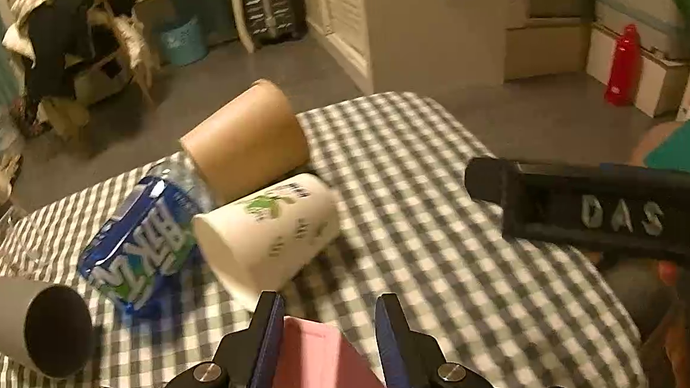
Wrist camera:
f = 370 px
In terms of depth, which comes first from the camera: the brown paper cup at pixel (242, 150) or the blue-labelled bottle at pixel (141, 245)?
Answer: The blue-labelled bottle is nearer.
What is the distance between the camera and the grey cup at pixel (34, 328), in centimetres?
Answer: That's 21.4 centimetres.
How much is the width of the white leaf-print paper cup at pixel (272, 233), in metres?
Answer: Probably around 0.056 metres.
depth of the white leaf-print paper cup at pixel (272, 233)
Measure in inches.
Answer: Roughly 8.3 inches.
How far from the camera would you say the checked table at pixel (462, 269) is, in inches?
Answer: 9.2 inches or so.
